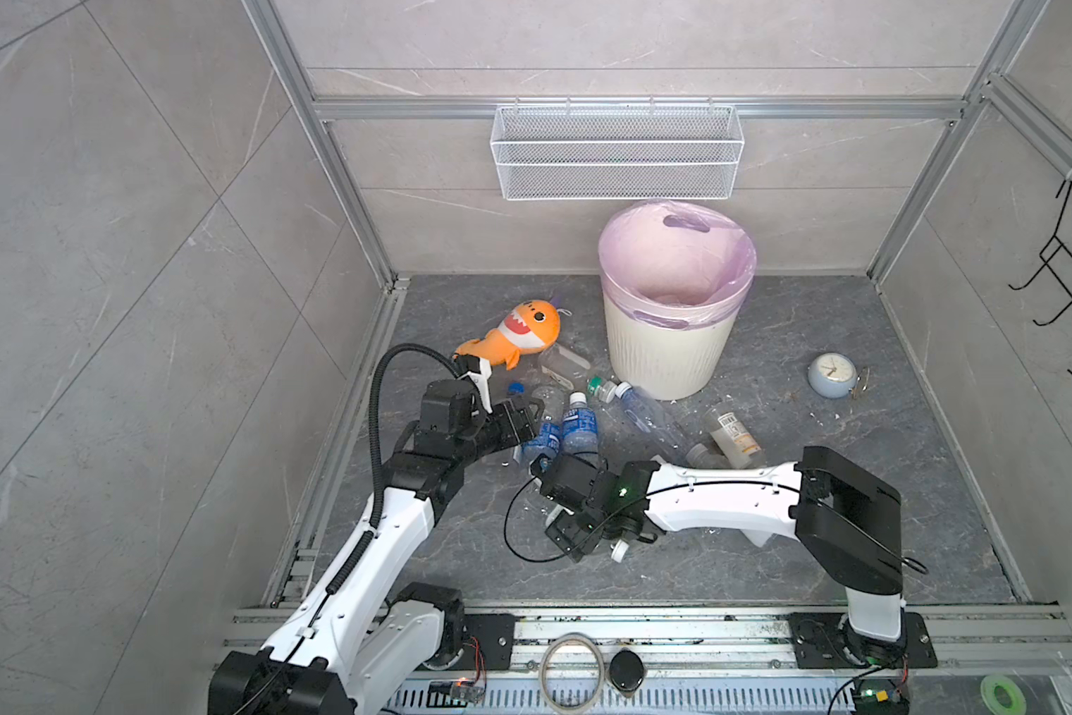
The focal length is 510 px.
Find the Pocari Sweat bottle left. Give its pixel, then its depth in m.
(547, 442), 0.892 m
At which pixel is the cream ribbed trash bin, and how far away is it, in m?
(648, 359), 0.904 m
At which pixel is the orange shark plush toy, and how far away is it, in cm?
(530, 326), 101.7 cm
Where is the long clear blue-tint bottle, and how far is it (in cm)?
(643, 409), 94.5 cm
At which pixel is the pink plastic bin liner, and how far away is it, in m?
(679, 265), 1.017 m
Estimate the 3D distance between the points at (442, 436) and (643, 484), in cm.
24.7
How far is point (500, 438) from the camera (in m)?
0.731
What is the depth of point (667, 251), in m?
0.986
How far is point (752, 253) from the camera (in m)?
0.853
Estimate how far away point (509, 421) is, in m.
0.723
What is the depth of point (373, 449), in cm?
56.8
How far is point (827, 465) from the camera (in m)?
0.489
